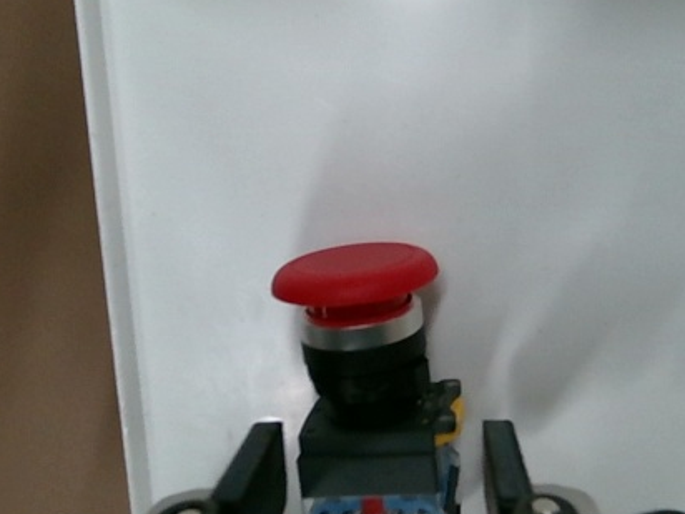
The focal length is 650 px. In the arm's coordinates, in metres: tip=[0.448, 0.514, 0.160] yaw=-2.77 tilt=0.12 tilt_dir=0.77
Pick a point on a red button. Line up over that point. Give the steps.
Red button: pixel (354, 275)
Spot straight below the gripper: (382, 453)
Offset right in the picture ~ -0.004 m
Offset up in the picture ~ 0.048 m
Picture right, in the arm's axes = (cos(yaw), sin(yaw)) = (cos(-2.77), sin(-2.77)) = (-0.932, -0.363)
Picture up, in the arm's axes = (-sin(yaw), cos(yaw)) = (0.363, -0.932)
Move = offset right * picture right + offset up * picture up = -0.004 * (-0.932, -0.363) + 0.048 * (0.363, -0.932) = (0.021, -0.043) m
New position = tip + move = (0.448, 0.514) + (0.021, -0.043) = (0.469, 0.471) m
Distance to move = sqrt(0.021**2 + (-0.043)**2) = 0.048 m
Already lined up (within 0.02 m)? 0.048 >= 0.02, so no
